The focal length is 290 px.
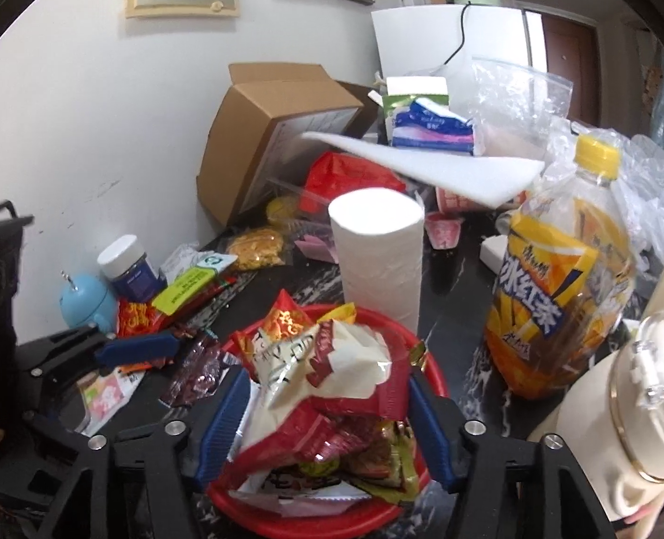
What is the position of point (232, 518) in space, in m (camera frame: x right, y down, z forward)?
(-0.056, 0.138, 0.109)

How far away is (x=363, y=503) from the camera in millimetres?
117

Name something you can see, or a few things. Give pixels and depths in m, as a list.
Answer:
- blue-labelled jar [130,269]: 0.328 m
- red-and-white snack bag [331,386]: 0.109 m
- red plate [331,522]: 0.109 m

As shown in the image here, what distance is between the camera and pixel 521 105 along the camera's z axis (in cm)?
33.7

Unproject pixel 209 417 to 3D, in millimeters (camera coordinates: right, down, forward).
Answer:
(-39, 47, 77)

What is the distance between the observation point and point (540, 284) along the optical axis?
0.470 ft

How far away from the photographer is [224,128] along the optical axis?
335 millimetres

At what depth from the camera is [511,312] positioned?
7.15 inches

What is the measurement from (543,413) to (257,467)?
22.4 centimetres

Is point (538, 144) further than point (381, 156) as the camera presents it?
Yes

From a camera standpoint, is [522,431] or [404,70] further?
[404,70]

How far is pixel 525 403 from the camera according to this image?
0.18 meters

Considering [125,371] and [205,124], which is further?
[205,124]

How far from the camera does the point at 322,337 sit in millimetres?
125

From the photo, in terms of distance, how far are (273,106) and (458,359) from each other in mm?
346

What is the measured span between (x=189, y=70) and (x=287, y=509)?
587 millimetres

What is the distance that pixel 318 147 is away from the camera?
1.434ft

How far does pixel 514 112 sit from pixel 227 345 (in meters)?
0.52
